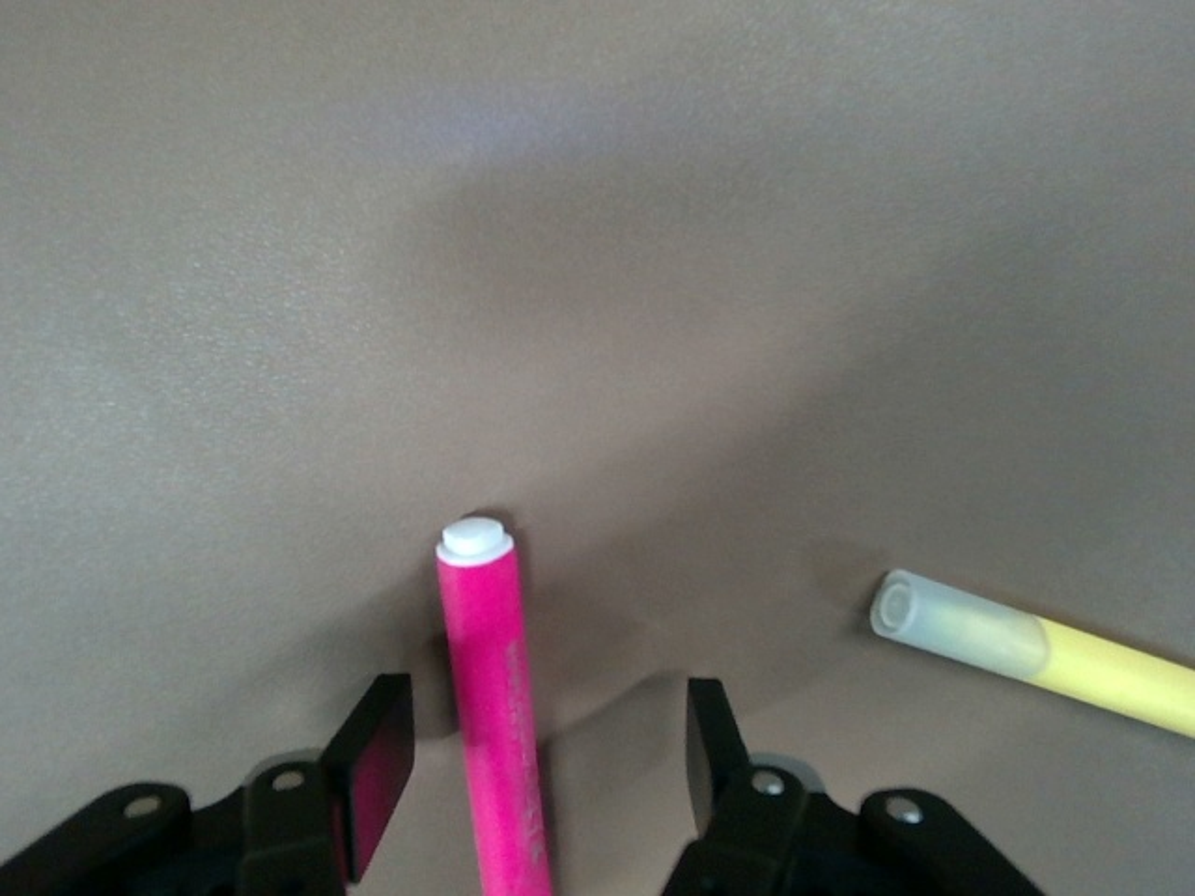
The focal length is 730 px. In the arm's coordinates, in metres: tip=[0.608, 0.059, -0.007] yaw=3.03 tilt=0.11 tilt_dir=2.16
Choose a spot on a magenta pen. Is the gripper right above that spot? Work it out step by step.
Magenta pen: pixel (490, 708)
Spot straight below the gripper: (554, 713)
Offset right in the picture ≈ -0.013 m
Offset up in the picture ≈ 0.011 m
Picture right, in the arm's axes = (cos(yaw), sin(yaw)) = (cos(3.03), sin(3.03)) = (-0.994, 0.111)
Picture up, in the arm's axes = (-sin(yaw), cos(yaw)) = (-0.111, -0.994)
Move = offset right * picture right + offset up * picture up = -0.013 * (-0.994, 0.111) + 0.011 * (-0.111, -0.994) = (0.012, -0.012) m
Target = tip + move = (0.608, 0.059) + (0.012, -0.012) = (0.620, 0.047) m
Distance to move = sqrt(0.012^2 + (-0.012)^2) = 0.017 m
Lined up (within 0.02 m)? 0.017 < 0.02, so yes
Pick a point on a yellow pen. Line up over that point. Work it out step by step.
Yellow pen: pixel (1046, 656)
Spot straight below the gripper: (554, 713)
Offset right in the picture ≈ 0.113 m
Offset up in the picture ≈ 0.011 m
Picture right, in the arm's axes = (cos(yaw), sin(yaw)) = (cos(3.03), sin(3.03)) = (-0.994, 0.111)
Picture up, in the arm's axes = (-sin(yaw), cos(yaw)) = (-0.111, -0.994)
Move = offset right * picture right + offset up * picture up = 0.113 * (-0.994, 0.111) + 0.011 * (-0.111, -0.994) = (-0.114, 0.002) m
Target = tip + move = (0.608, 0.059) + (-0.114, 0.002) = (0.494, 0.061) m
Distance to move = sqrt((-0.114)^2 + 0.002^2) = 0.114 m
Lined up before the move (within 0.02 m)? 0.114 >= 0.02, so no
